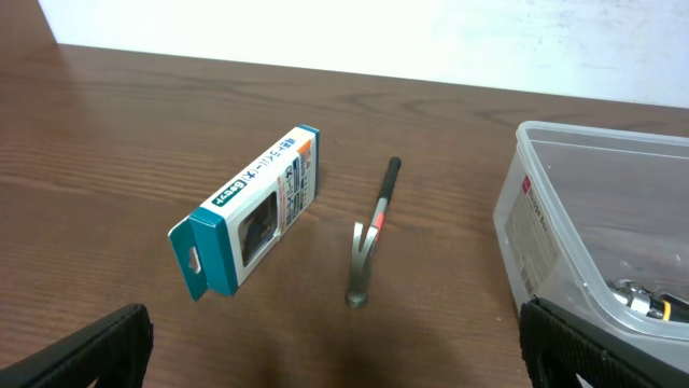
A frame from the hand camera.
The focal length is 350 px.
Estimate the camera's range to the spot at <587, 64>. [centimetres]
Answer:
54.6 cm.
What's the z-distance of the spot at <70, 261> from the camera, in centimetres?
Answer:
Somewhere near 27.7 cm.
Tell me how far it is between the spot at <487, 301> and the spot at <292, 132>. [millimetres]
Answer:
~209 mm
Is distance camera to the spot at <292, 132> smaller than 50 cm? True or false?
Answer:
true
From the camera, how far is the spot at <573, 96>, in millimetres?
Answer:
Estimated at 582 mm.
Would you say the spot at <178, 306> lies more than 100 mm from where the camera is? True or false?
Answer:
true
